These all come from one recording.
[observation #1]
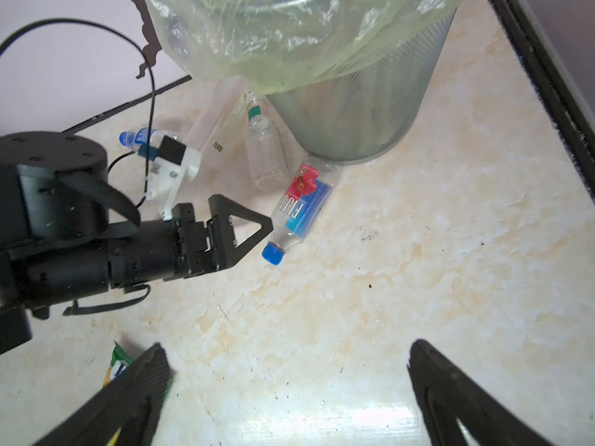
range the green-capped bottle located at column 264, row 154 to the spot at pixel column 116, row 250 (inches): 9.7
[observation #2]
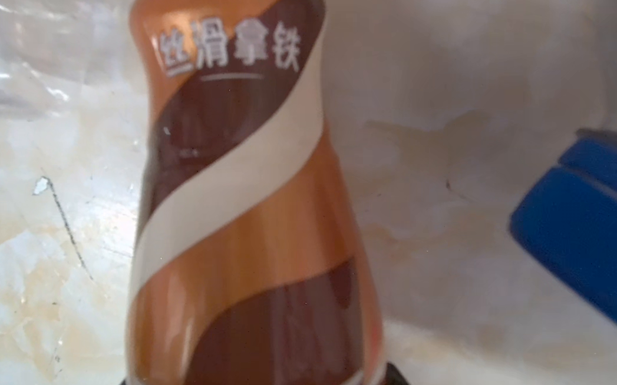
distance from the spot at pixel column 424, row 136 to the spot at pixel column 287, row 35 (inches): 2.2
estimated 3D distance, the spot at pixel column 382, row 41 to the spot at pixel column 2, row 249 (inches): 5.4
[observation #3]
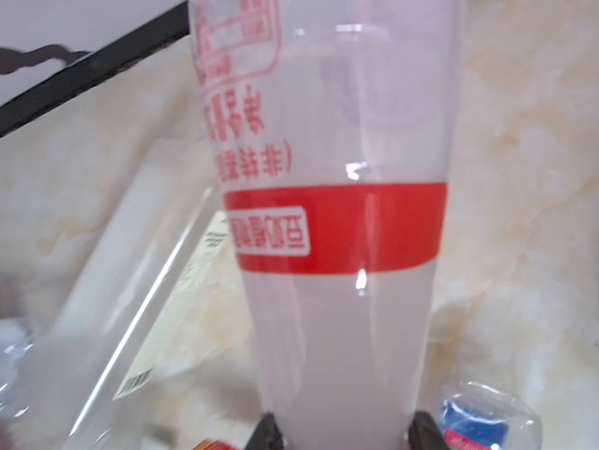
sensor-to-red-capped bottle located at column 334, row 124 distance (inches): 2.4
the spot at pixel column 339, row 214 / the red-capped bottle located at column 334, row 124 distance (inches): 0.5
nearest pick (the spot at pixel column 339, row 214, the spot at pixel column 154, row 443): spot at pixel column 339, row 214
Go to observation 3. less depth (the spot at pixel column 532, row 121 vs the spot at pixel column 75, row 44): spot at pixel column 532, row 121
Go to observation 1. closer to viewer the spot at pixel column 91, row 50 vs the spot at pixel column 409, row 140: spot at pixel column 409, row 140
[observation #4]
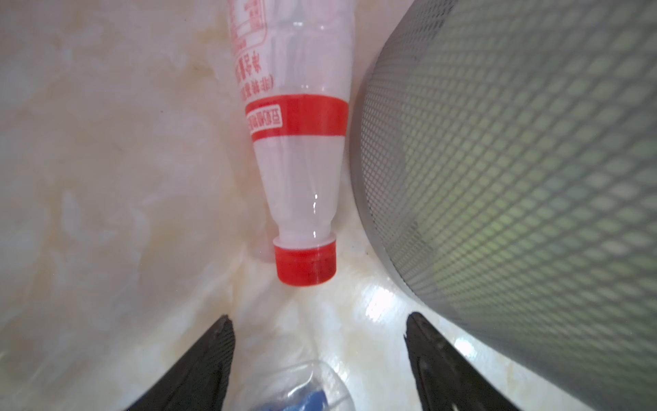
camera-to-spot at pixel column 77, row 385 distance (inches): 3.9
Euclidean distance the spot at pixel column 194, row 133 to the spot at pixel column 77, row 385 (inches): 4.5
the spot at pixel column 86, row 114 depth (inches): 4.2
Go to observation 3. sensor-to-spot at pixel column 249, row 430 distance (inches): 10.9
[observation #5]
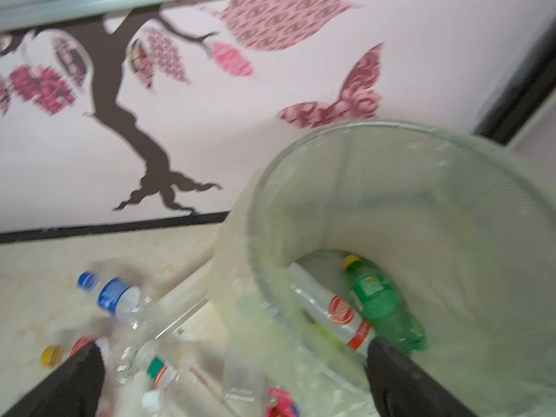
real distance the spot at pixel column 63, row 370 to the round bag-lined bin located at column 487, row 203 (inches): 14.3
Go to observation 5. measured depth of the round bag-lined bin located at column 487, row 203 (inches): 12.3
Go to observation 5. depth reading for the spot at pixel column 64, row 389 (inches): 2.7
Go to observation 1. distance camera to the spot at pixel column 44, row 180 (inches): 5.8
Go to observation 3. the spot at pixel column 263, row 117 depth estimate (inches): 2.5
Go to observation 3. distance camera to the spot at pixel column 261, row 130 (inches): 2.5
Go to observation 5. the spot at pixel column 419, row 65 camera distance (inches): 17.4
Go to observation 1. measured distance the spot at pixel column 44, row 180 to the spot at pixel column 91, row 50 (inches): 21.6
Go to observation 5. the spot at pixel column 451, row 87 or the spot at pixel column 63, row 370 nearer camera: spot at pixel column 63, row 370
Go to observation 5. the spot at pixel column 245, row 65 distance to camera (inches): 15.3
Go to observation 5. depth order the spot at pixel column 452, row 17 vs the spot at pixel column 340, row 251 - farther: spot at pixel column 340, row 251
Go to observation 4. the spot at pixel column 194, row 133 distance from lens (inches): 4.7
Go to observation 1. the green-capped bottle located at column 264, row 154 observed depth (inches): 15.5
